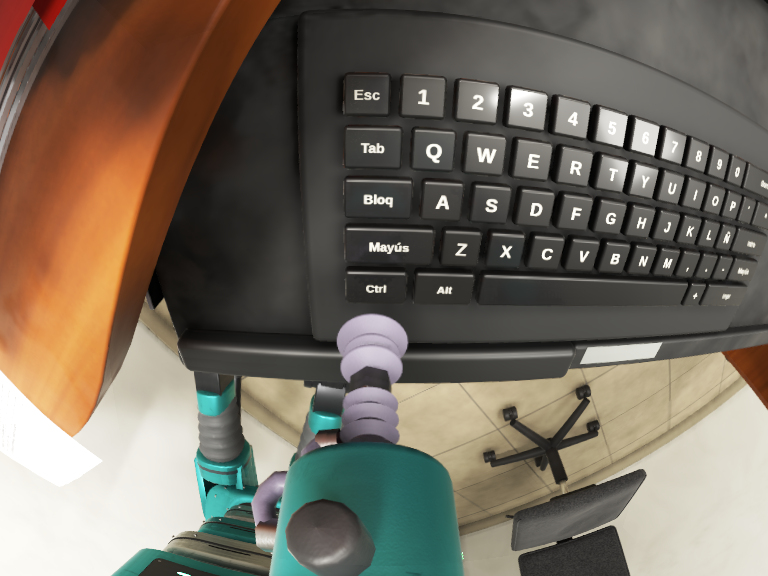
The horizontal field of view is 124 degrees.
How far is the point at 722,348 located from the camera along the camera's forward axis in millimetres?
191

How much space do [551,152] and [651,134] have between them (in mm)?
51

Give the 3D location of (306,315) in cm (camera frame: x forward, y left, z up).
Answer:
(17.9, 4.0, -1.4)

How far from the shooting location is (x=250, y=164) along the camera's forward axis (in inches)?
5.43

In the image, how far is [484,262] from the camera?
141mm

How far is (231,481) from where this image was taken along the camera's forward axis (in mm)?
549

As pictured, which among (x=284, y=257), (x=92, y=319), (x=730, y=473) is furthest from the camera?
(x=730, y=473)

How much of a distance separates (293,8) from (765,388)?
106.5 cm

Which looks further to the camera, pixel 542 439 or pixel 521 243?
pixel 542 439

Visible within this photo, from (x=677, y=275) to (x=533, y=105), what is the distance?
0.408 ft

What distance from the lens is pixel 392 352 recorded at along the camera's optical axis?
0.355 ft

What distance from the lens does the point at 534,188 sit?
125 mm

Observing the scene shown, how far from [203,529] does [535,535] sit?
1.060m

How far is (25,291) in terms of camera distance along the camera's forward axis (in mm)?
73

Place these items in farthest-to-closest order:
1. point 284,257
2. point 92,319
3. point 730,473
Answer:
point 730,473, point 284,257, point 92,319

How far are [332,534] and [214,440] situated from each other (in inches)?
24.58

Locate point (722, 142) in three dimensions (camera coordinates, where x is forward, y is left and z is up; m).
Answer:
(0.112, -0.175, 0.075)

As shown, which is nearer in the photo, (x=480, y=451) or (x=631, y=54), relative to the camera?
(x=631, y=54)

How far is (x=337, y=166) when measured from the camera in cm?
12.7

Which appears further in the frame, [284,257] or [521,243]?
[284,257]

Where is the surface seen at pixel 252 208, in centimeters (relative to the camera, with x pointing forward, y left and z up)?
(14.8, 5.9, 3.6)

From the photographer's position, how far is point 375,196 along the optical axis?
0.125 m

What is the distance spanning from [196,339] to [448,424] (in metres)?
1.256
